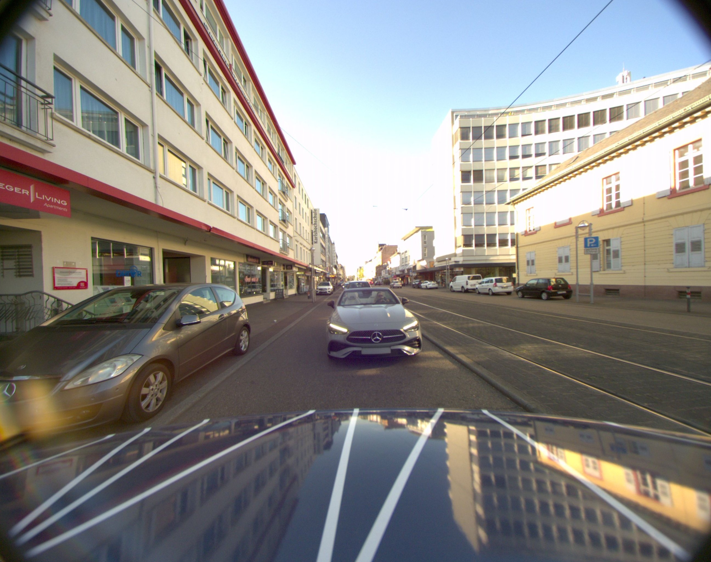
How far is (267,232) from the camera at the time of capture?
65.9ft

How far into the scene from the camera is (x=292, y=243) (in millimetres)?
29097

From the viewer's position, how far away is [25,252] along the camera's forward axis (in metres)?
5.09

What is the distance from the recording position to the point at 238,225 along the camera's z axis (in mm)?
14636

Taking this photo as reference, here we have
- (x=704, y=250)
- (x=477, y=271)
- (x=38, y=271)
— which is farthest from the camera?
(x=477, y=271)

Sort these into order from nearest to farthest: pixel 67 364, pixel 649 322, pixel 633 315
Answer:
1. pixel 67 364
2. pixel 649 322
3. pixel 633 315

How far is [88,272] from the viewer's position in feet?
20.2

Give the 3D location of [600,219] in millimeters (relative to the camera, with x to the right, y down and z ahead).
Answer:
(16048, -4214, 16429)

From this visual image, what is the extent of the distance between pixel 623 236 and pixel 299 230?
29.7 m

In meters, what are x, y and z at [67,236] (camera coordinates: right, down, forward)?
(-6.64, -1.08, 5.74)

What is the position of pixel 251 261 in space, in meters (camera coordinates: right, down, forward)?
(-6.81, -1.44, 16.07)

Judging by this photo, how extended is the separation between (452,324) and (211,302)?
7319mm

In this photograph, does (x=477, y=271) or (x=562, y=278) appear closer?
(x=562, y=278)

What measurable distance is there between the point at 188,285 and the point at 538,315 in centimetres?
1553

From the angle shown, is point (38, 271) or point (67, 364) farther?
point (38, 271)

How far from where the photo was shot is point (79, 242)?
5991mm

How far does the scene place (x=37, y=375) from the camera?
243 cm

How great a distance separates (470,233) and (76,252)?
130ft

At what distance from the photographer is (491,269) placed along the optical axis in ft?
144

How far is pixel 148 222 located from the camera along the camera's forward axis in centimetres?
661

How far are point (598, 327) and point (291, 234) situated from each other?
26165 millimetres

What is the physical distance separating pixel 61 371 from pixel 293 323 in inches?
308

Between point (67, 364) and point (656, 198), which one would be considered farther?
point (656, 198)
